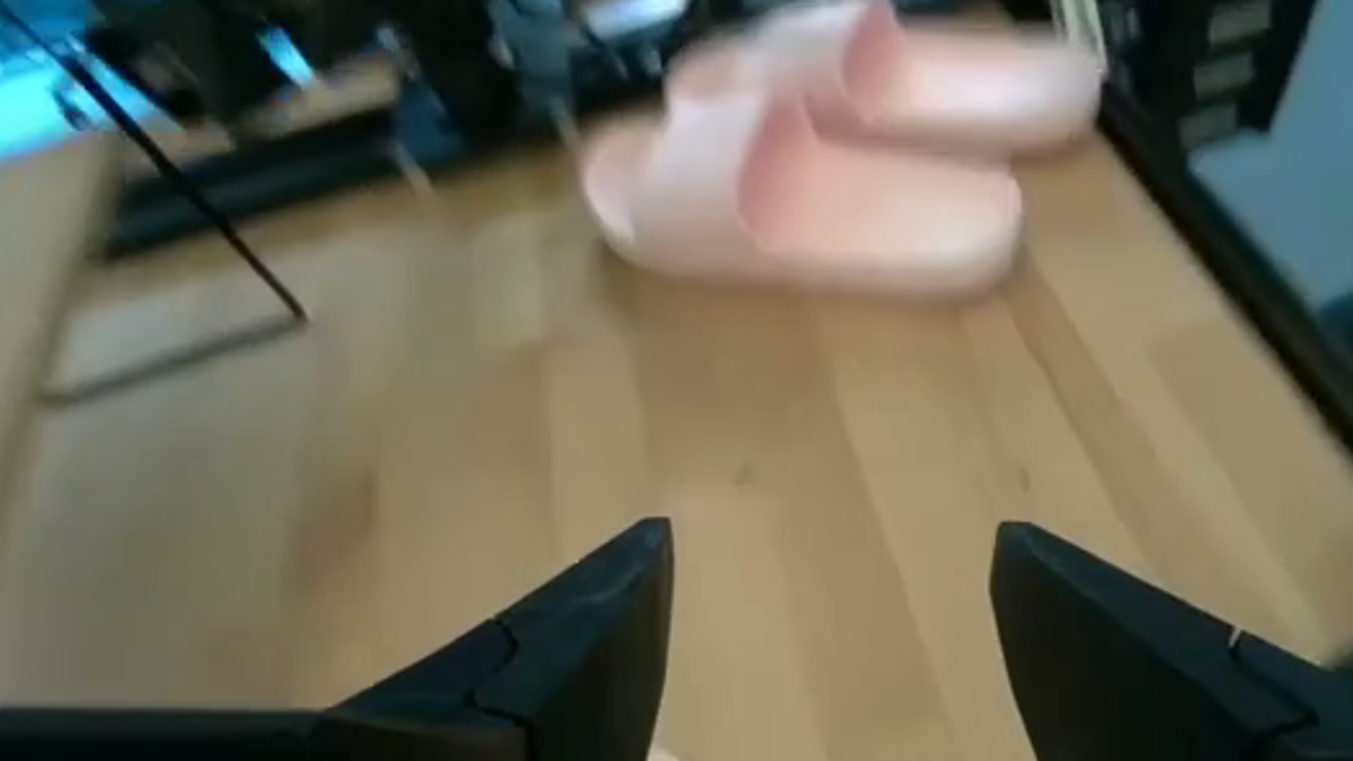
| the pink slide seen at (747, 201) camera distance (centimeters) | 42.3 |
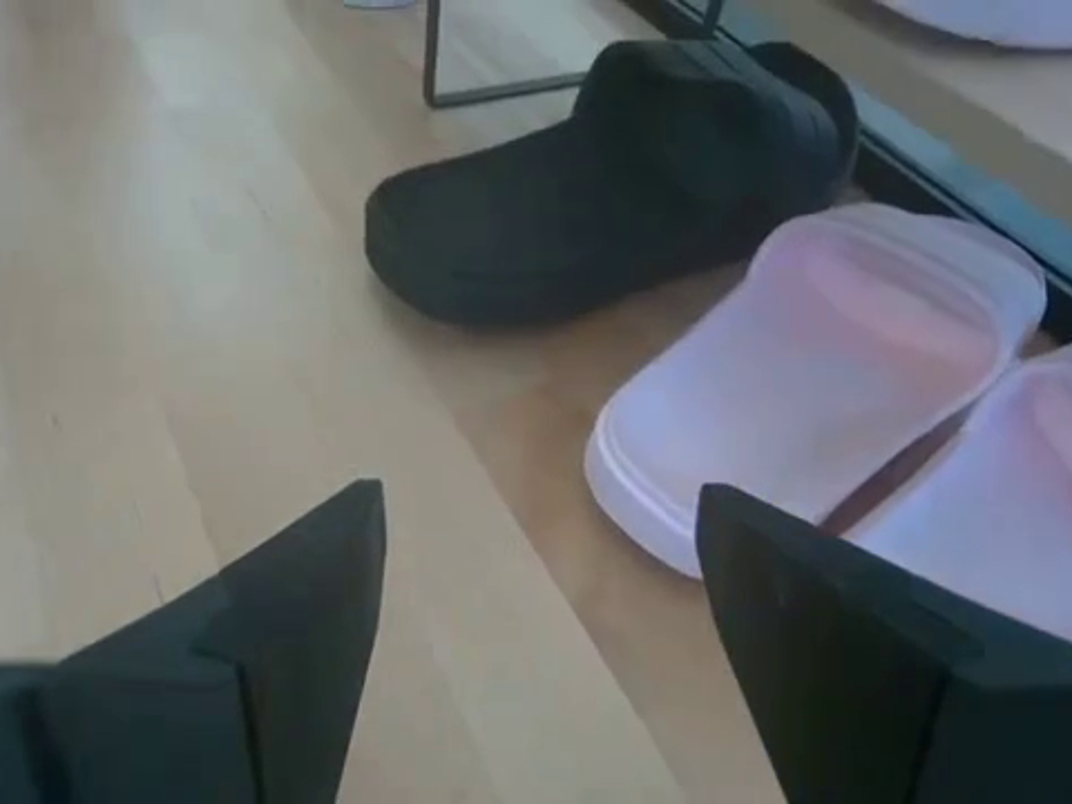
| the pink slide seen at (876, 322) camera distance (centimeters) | 29.9 |
